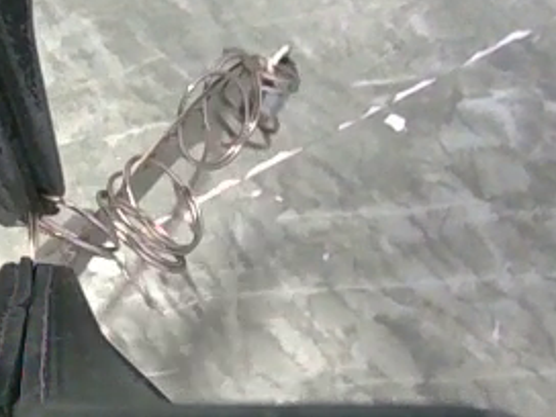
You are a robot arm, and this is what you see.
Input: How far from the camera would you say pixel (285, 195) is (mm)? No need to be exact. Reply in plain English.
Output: It's 358 mm away.
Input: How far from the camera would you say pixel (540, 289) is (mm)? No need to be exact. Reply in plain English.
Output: It's 344 mm away.
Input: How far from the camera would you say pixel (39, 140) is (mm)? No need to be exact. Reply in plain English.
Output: It's 150 mm away.
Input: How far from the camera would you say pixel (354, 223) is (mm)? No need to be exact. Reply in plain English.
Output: It's 354 mm away.
